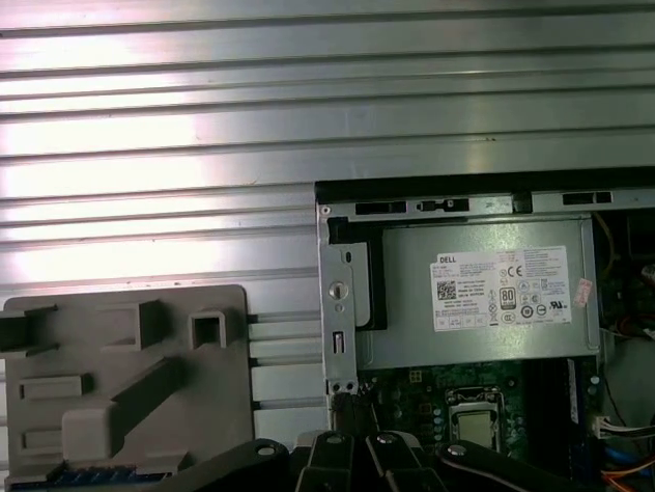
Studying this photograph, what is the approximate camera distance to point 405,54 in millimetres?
390

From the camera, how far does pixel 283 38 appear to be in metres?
0.388

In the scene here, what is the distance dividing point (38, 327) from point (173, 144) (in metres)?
0.207

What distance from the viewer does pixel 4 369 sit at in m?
0.370

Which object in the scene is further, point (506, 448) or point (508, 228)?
point (506, 448)

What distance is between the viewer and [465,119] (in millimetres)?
389

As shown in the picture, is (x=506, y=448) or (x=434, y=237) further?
(x=506, y=448)

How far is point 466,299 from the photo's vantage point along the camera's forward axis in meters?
0.224

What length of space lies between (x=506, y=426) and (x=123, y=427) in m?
0.307

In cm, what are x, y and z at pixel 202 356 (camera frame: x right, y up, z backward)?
(-11.3, -10.0, -37.0)

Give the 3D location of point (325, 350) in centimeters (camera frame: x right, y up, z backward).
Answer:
(-0.1, -5.3, -20.9)

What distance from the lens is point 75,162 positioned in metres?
0.381

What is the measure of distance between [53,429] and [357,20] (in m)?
0.467

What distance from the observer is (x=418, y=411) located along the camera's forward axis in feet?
1.176

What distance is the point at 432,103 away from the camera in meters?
0.389

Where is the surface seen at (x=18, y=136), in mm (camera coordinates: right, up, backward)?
(-290, 102, -380)

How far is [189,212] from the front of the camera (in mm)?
381

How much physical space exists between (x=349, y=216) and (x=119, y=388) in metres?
0.197

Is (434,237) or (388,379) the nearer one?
(434,237)

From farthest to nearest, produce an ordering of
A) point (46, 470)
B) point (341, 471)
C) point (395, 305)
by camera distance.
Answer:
point (46, 470) > point (395, 305) > point (341, 471)

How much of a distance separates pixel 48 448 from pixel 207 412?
13.9 centimetres

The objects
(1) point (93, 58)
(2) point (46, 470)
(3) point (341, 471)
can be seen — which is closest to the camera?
(3) point (341, 471)

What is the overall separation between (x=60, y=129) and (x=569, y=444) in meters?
0.541
